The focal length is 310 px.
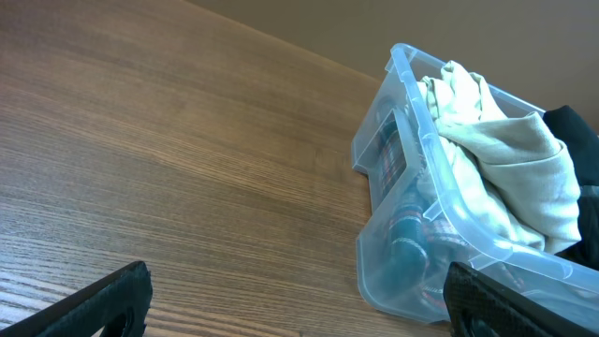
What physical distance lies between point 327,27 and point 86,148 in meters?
0.445

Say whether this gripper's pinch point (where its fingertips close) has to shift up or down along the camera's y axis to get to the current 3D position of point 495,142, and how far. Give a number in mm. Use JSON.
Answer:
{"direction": "up", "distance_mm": 55}

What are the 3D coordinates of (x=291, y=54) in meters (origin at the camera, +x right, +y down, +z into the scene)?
(-0.017, -0.205, 0.542)

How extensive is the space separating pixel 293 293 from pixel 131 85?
0.930 feet

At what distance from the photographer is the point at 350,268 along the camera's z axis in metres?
0.282

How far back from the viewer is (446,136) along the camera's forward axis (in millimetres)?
261

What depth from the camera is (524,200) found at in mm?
244

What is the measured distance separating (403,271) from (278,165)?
0.173 m

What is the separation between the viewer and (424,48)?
56.8 centimetres

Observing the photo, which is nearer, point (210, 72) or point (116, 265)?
point (116, 265)

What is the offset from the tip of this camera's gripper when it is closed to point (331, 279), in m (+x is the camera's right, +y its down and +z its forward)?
(0.028, 0.063, 0.172)

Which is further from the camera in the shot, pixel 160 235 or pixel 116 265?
pixel 160 235

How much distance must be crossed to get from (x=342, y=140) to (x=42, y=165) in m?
0.319

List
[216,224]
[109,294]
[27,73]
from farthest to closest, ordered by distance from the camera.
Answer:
[27,73] > [216,224] > [109,294]

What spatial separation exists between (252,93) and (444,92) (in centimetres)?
24.0

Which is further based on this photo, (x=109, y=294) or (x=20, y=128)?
(x=20, y=128)

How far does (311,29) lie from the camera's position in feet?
1.835

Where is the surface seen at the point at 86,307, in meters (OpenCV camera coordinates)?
(-0.048, 0.031, 0.068)

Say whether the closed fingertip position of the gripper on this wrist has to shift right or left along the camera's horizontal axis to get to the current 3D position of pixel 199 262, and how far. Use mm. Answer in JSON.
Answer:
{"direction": "left", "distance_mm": 77}

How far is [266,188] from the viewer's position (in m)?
0.310

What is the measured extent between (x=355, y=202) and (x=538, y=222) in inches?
6.53

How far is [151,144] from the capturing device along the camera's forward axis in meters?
0.293

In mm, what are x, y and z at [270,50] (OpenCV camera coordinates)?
(-53, -206, 525)

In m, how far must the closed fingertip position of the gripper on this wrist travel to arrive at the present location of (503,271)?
0.166

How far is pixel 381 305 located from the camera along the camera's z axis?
10.09 inches

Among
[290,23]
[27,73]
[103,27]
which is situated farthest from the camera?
[290,23]

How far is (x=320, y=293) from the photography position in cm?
25.5
